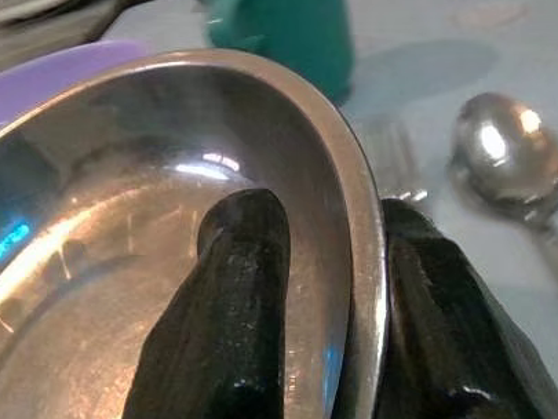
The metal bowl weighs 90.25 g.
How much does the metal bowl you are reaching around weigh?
90.25 g
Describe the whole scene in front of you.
A shiny metal bowl fills much of the view, with one of my black fingers inside it and the other outside its rim. Behind it are a teal cup-like object and part of something purple, and a metal spoon lies to the right. They are on a pale grey surface, with a darker area in the top left corner.
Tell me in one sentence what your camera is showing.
My two black gripper fingers are on either side of the rim of a shiny metal bowl, with tableware on a pale surface around it.
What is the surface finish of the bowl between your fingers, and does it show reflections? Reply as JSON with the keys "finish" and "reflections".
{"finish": "shiny metallic", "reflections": true}
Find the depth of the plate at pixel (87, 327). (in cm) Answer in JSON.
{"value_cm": 15.5}
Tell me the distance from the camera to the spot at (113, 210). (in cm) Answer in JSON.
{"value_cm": 17.3}
